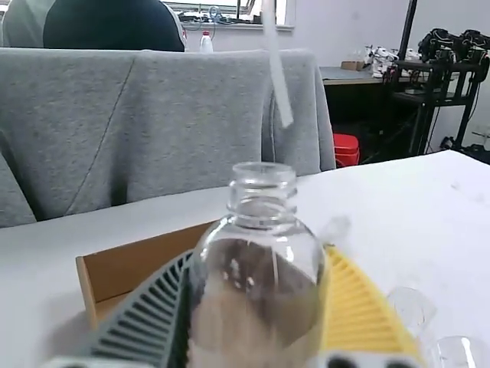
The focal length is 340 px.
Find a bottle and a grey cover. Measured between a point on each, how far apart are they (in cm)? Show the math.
Bottle: at (257, 266), depth ~ 9.6 cm
Grey cover: at (104, 129), depth ~ 40.6 cm
Offset across the image ~ 19.0 cm
Depth offset = 40.6 - 9.6 = 31.0 cm
Straight-line distance = sqrt(offset across the image**2 + depth offset**2) = sqrt(19.0**2 + 31.0**2) = 36.4 cm
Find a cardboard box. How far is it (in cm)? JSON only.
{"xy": [111, 272], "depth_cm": 29.8}
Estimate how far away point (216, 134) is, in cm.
46.3
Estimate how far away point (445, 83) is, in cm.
178.7
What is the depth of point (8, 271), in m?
0.337
